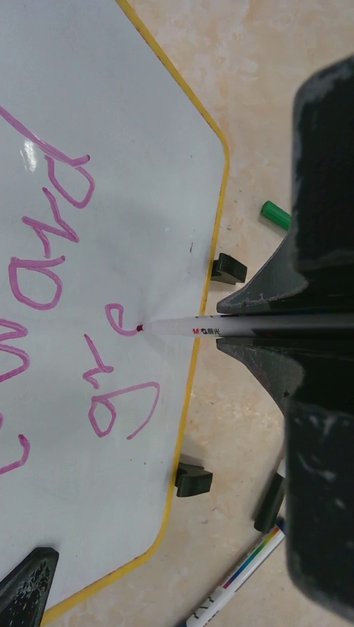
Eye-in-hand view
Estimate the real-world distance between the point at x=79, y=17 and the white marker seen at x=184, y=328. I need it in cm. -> About 14.5 cm, straight-line.
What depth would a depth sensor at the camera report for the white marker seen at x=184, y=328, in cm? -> Around 15.7 cm.
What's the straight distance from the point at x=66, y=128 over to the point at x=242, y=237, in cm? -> Close to 16.2 cm.
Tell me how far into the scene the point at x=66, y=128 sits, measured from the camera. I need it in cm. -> I'd estimate 13.7 cm.
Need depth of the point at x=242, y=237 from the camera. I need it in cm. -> 26.2 cm.
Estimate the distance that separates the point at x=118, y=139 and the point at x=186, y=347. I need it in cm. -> That's roughly 13.2 cm.
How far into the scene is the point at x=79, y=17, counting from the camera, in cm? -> Depth: 13.8 cm.
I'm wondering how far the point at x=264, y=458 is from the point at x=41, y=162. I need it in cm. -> Roughly 24.1 cm in a straight line.
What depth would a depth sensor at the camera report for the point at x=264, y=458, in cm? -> Roughly 24.4 cm.
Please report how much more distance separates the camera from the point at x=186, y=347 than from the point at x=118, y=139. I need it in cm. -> Looks like 6.1 cm.
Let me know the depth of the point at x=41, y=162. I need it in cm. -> I'd say 12.9 cm.
